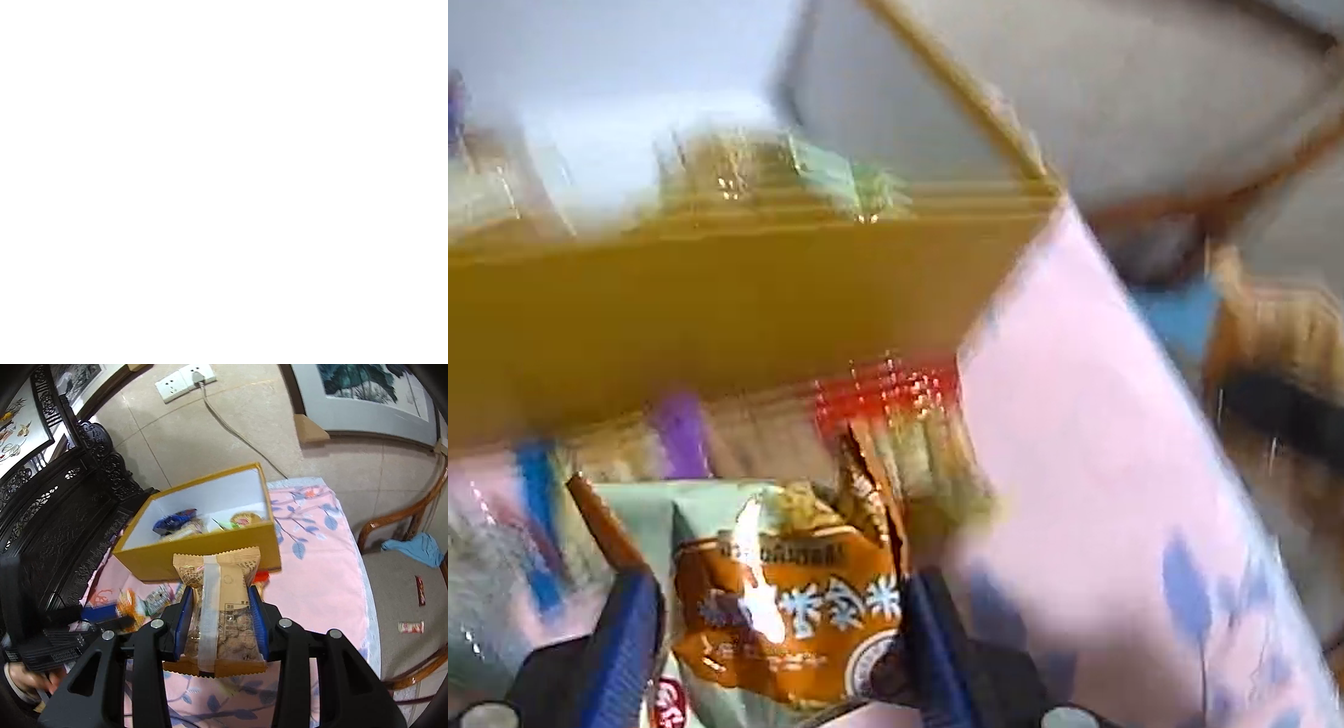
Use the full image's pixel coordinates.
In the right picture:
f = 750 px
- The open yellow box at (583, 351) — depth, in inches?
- 9.1 inches
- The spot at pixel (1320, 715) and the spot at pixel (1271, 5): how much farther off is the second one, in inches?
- 16.7 inches
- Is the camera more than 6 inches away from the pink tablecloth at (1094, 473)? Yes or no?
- Yes
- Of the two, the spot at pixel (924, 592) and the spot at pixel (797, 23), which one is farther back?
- The spot at pixel (797, 23)
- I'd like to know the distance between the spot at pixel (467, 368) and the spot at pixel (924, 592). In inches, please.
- 6.8 inches
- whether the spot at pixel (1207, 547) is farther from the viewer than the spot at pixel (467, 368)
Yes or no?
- Yes
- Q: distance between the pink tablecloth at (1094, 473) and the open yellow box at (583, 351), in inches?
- 9.9 inches
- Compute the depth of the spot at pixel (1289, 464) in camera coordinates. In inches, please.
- 6.1 inches
